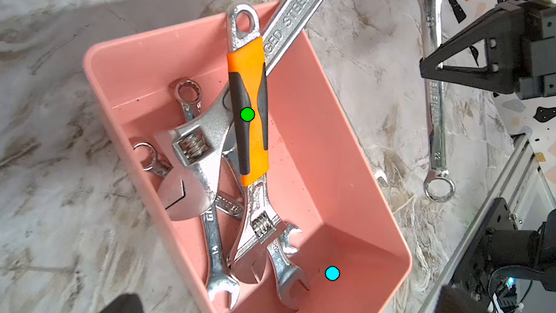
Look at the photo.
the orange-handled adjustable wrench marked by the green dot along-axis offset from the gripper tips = 13cm.
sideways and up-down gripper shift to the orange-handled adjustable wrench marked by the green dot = Left 3cm, up 0cm.
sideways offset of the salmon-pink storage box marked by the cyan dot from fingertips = Right 4cm.
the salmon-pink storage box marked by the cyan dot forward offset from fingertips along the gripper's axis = 14cm.
